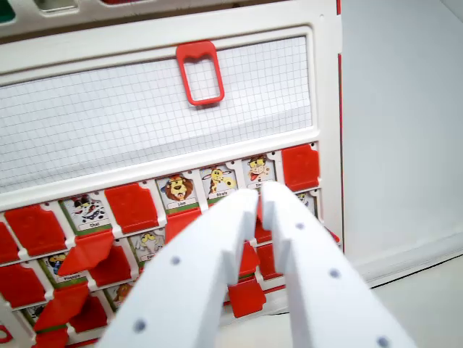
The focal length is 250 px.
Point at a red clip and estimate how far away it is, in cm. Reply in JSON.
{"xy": [200, 72], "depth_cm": 15.5}
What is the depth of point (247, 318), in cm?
23.0
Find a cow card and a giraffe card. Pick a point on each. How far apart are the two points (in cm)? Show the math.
Cow card: pixel (258, 170), depth ≈ 19.2 cm
Giraffe card: pixel (219, 180), depth ≈ 18.8 cm
Offset in the image plane ≈ 3.1 cm
Depth offset = 19.2 - 18.8 = 0.4 cm
Total distance = √(offset in the image plane² + depth offset²) = √(3.1² + 0.4²) = 3.1 cm
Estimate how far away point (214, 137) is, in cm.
17.1
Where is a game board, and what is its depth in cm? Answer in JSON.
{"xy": [329, 87], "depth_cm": 17.2}
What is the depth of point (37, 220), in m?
0.162
